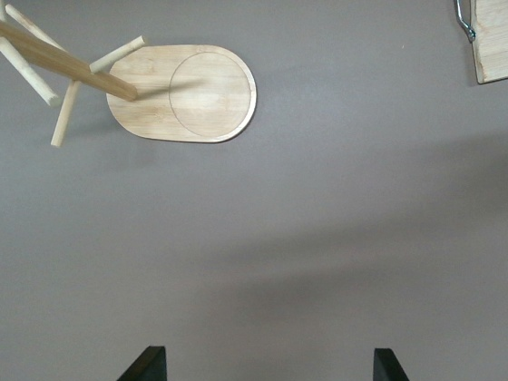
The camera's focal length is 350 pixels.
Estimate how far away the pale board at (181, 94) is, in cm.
48.9
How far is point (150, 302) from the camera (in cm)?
57.4
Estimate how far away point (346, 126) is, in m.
0.53
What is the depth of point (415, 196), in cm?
54.5
